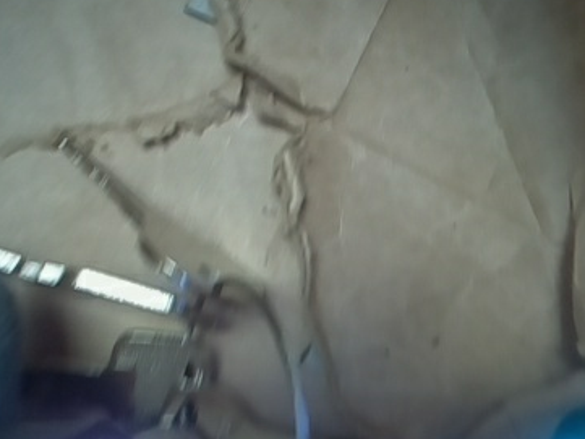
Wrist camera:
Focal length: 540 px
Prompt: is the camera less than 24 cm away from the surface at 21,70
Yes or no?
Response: yes

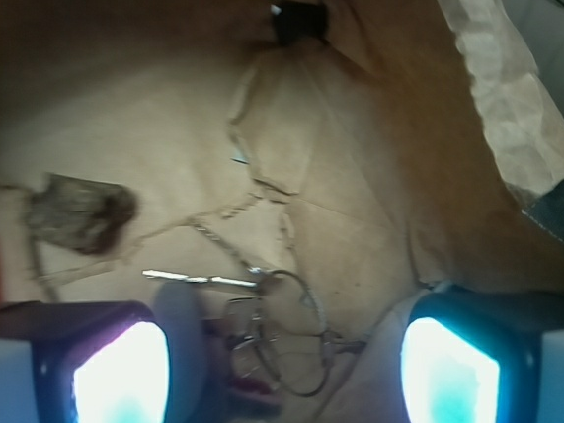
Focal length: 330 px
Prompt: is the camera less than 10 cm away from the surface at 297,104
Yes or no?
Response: no

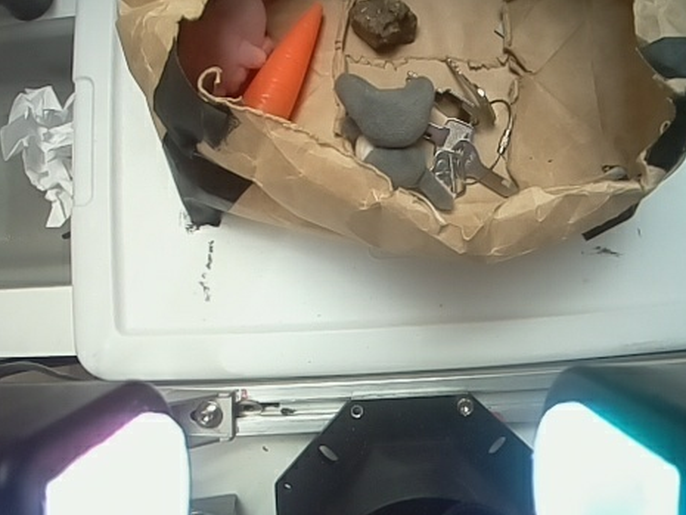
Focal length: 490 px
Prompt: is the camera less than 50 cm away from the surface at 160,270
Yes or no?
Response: yes

